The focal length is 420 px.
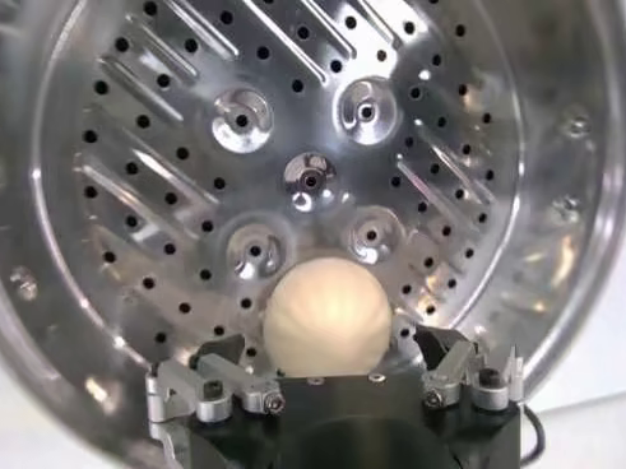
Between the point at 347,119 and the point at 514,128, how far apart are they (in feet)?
0.351

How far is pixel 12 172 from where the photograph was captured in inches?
7.21

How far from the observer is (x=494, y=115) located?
0.853ft

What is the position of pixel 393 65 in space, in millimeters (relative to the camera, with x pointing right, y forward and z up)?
(46, 241, 96)

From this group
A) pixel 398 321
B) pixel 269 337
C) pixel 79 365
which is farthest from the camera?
pixel 398 321

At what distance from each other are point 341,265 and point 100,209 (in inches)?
5.31

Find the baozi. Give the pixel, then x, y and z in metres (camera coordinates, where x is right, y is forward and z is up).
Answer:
(325,316), at (0.007, 0.244, -0.048)

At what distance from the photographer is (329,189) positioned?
24.9 cm

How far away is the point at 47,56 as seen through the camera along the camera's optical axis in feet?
0.622

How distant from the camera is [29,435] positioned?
38.5 cm

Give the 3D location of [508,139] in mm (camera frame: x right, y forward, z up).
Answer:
(122, 263, 59)

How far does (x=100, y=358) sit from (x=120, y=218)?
0.245 feet

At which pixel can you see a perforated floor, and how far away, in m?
(153,191), 0.226 m

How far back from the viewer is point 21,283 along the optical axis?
6.99 inches

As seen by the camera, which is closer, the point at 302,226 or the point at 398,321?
the point at 302,226

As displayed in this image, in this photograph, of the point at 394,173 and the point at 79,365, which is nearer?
the point at 79,365

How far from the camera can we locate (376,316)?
0.821 ft

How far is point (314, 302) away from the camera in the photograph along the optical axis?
241 mm

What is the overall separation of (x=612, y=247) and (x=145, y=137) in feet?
0.813
